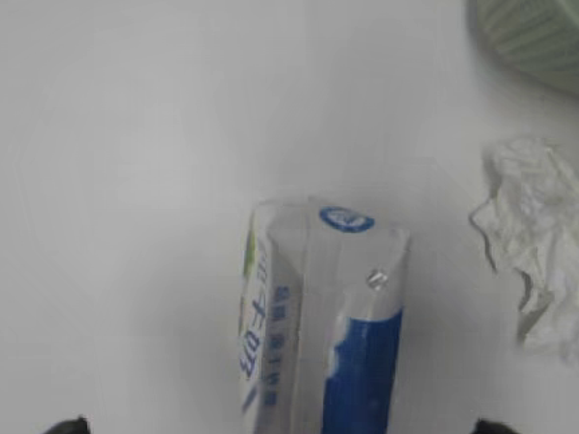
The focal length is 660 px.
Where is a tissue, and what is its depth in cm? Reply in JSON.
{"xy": [531, 221], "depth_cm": 24.5}
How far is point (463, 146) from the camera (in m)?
0.265
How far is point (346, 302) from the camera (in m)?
0.168
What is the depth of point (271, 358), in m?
0.174
